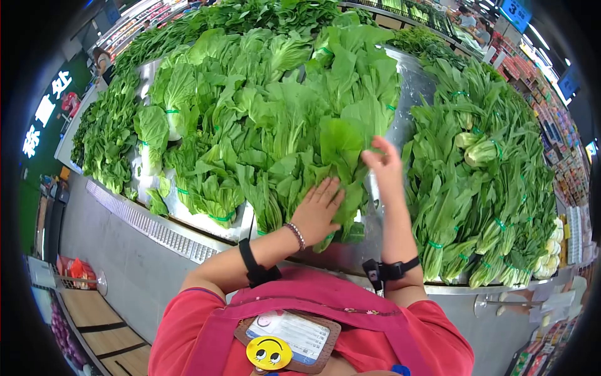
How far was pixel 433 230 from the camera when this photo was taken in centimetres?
42.6

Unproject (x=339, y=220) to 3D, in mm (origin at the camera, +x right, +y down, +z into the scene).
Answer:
(64, 50, 440)

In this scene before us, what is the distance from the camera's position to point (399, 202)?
13.57 inches

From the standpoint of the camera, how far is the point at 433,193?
410mm

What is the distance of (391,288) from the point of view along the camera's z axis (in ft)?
1.161

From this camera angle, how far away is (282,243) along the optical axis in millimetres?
338

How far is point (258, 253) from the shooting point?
322mm

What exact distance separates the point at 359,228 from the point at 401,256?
0.619 feet

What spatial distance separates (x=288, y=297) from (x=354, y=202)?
0.283m

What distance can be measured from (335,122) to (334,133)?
0.072ft

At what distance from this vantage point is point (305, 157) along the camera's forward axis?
404 millimetres

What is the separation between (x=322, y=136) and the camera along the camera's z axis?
0.380m

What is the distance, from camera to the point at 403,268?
34.3 cm

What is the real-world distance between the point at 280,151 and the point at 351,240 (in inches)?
12.14

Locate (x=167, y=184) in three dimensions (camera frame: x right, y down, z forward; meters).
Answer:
(-0.530, -0.052, 0.562)

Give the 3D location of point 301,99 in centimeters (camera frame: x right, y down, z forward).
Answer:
(-2.4, -21.8, 38.2)

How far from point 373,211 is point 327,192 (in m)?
0.186

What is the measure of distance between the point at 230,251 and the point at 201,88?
0.469m
